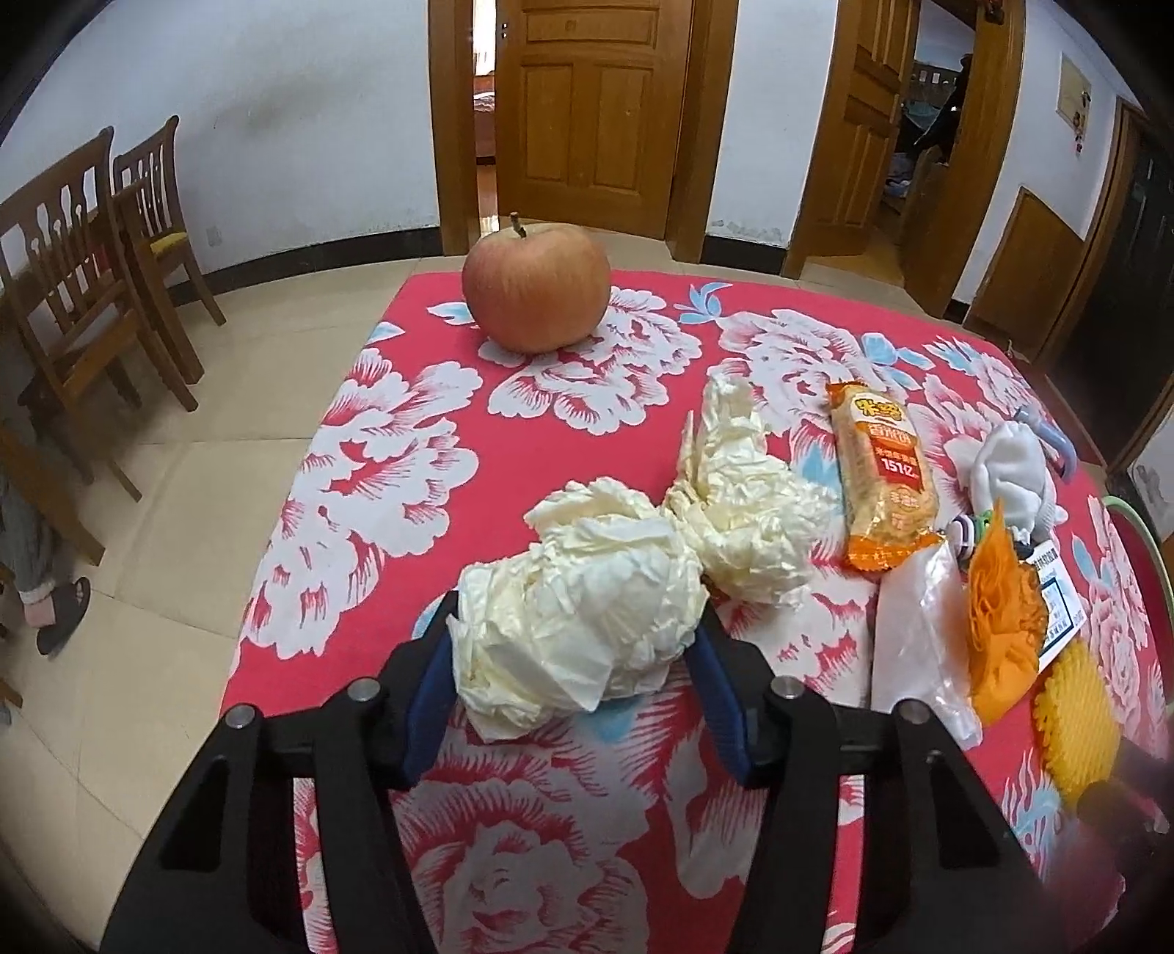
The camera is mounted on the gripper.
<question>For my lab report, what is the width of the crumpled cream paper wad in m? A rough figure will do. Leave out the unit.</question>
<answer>0.06</answer>
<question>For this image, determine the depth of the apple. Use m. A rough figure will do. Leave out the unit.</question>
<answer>0.18</answer>
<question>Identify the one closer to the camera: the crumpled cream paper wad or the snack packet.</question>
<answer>crumpled cream paper wad</answer>
